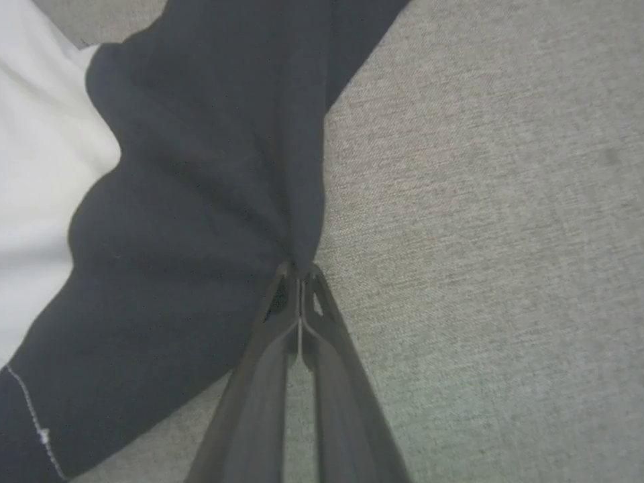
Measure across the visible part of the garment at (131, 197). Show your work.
True size ~ 16.4 cm
Edges: (131, 37), (131, 440)
Size in the image = 440 - 37 = 403 px
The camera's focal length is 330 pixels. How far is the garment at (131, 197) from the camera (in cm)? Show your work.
Depth = focal length * true size / size in the image = 330 * 16.4 / 403 = 13.4 cm
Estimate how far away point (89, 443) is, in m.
0.118
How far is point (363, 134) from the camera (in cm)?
13.8
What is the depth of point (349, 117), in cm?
14.0
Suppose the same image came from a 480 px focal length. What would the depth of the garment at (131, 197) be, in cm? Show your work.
Depth = focal length * true size / size in the image = 480 * 16.4 / 403 = 19.5 cm
